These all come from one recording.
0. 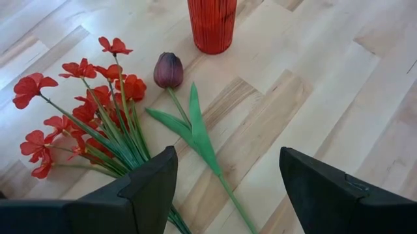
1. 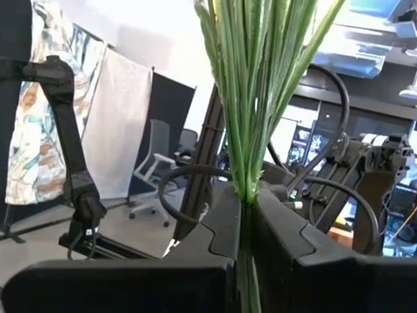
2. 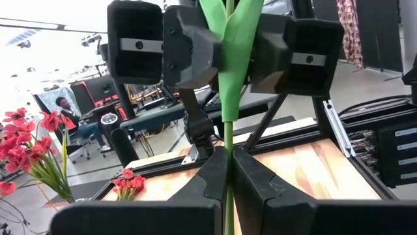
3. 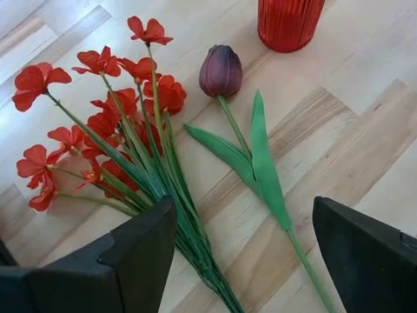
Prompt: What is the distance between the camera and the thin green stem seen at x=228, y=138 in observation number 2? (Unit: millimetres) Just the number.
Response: 106

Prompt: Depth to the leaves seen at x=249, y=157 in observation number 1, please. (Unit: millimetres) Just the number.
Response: 100

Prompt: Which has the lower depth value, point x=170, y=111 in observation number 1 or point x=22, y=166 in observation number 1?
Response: point x=22, y=166 in observation number 1

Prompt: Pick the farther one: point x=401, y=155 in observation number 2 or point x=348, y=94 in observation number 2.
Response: point x=348, y=94 in observation number 2

